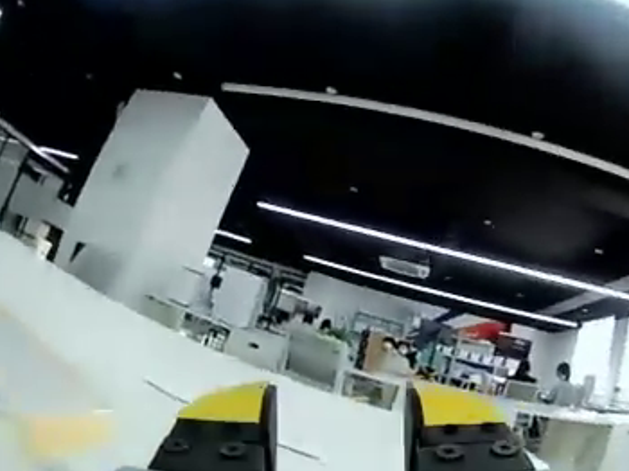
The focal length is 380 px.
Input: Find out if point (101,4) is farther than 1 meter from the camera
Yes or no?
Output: yes
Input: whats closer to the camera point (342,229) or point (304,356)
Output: point (304,356)
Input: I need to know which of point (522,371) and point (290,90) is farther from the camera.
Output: point (522,371)
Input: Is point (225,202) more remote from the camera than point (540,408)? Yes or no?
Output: yes
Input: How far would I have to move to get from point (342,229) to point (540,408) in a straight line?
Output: 3.40 meters
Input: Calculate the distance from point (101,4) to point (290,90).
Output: 2.08 meters
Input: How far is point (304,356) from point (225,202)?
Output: 2.34 meters
